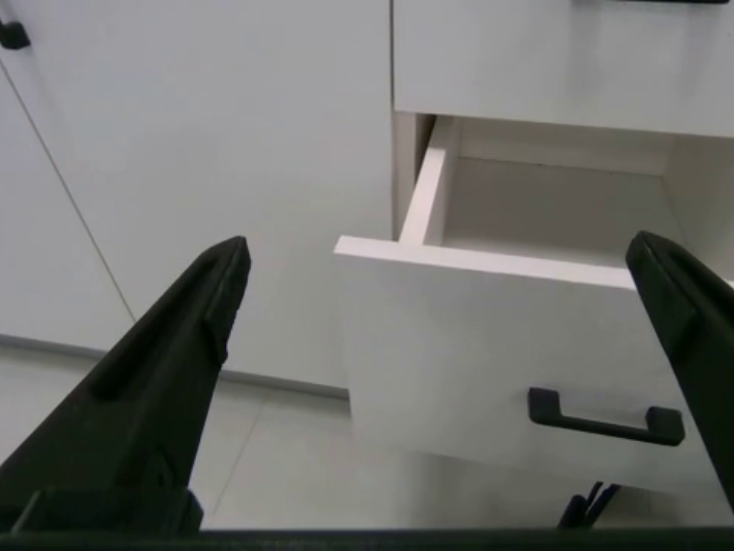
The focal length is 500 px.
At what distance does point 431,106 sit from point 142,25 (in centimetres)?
26.3

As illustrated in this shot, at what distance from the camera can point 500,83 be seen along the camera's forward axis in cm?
41.4

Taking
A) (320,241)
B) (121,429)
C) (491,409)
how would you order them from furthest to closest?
(320,241)
(491,409)
(121,429)

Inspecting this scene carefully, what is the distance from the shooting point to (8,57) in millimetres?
517

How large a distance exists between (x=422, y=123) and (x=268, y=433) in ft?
1.779

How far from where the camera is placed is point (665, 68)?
14.90 inches

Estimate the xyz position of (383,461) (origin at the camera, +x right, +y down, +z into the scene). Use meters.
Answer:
(0.026, 0.278, 0.749)

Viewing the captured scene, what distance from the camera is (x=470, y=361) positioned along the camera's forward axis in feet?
1.140

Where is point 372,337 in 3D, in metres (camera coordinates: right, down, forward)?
(0.005, 0.043, 0.352)

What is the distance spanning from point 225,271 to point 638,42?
15.50 inches

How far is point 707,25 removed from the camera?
0.355m

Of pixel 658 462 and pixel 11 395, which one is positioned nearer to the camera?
pixel 658 462

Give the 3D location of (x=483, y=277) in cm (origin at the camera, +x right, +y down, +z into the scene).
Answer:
(6.9, 0.1, 29.2)

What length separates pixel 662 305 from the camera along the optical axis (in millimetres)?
107

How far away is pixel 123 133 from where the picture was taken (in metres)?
0.539

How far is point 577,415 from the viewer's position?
36.1 centimetres

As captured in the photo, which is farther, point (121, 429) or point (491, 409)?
point (491, 409)

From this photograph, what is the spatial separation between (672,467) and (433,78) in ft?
1.222

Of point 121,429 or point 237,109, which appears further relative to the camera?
point 237,109

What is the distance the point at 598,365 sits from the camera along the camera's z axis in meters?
0.322

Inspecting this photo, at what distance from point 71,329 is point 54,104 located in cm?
37.4

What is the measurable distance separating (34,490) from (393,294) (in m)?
0.258

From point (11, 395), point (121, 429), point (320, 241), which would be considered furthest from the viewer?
point (11, 395)
